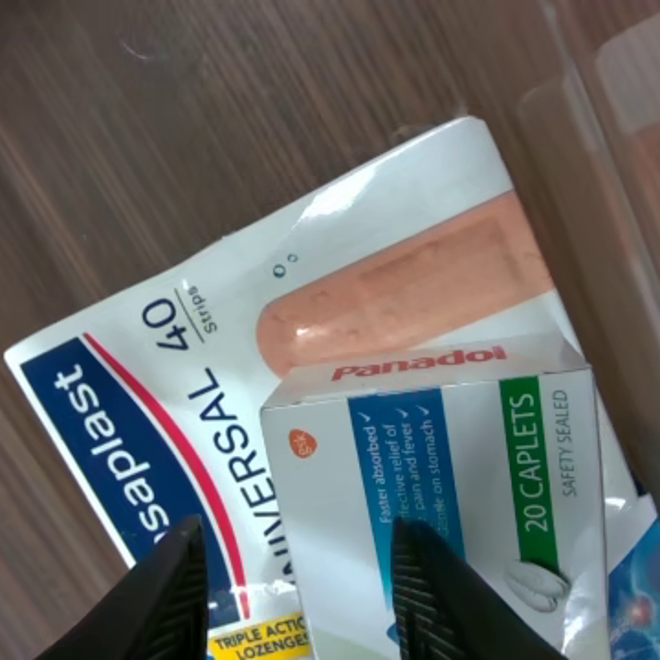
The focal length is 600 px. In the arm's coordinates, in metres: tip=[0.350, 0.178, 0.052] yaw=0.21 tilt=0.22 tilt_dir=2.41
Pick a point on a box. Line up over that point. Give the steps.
Box: at (440, 437)
Spot straight below the gripper: (314, 546)
Offset right in the picture ~ 0.018 m
Offset up in the picture ~ 0.022 m
Picture right, in the arm's axes = (cos(yaw), sin(yaw)) = (cos(0.21), sin(0.21)) = (0.978, 0.208)
Picture up, in the arm's axes = (-sin(yaw), cos(yaw)) = (-0.208, 0.978)
Move = offset right * picture right + offset up * picture up = 0.018 * (0.978, 0.208) + 0.022 * (-0.208, 0.978) = (0.013, 0.025) m
Goal = tip + move = (0.350, 0.178) + (0.013, 0.025) = (0.363, 0.203) m
Distance to move = sqrt(0.013**2 + 0.025**2) = 0.028 m
Already lined up (within 0.02 m)? 0.028 >= 0.02, so no
